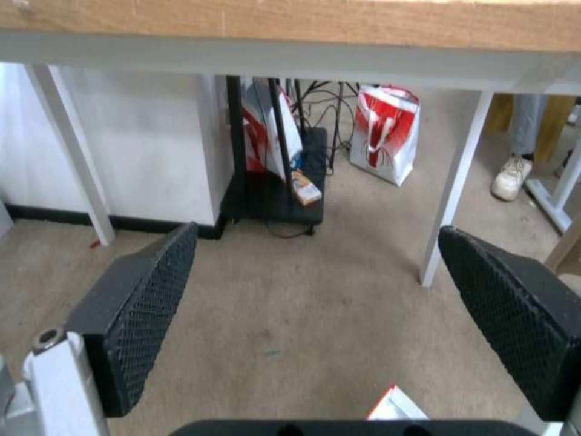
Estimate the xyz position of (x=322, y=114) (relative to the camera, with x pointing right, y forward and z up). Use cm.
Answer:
(19.2, 197.6, 53.0)

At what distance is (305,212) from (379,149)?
49.4cm

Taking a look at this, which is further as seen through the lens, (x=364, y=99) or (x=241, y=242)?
(x=364, y=99)

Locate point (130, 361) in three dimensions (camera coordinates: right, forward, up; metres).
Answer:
(-0.041, 0.073, -0.027)

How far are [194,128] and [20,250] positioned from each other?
2.635 feet

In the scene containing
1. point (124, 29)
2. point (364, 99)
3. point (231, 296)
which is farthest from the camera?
point (364, 99)

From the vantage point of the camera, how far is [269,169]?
1303 mm

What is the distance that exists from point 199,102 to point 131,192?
41.5cm

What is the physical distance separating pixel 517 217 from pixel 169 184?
58.43 inches

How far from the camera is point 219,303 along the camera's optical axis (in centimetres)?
96.6

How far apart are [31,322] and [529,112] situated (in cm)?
203.9

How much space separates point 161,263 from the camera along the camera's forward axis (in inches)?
3.45

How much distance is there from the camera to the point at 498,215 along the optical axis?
51.56 inches

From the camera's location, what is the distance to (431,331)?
0.910 meters

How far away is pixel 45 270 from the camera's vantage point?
1046 millimetres

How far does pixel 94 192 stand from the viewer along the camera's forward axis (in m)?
1.053

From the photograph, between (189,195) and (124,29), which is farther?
(189,195)

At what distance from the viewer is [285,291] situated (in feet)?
3.300

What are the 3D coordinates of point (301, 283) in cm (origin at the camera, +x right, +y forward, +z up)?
(2.6, 103.2, -16.8)

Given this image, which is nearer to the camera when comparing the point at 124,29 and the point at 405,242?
the point at 124,29

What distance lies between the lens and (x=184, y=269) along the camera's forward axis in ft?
0.337

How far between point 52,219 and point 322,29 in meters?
1.459

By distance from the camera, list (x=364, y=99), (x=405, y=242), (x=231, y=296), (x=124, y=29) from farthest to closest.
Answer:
(x=364, y=99), (x=405, y=242), (x=231, y=296), (x=124, y=29)
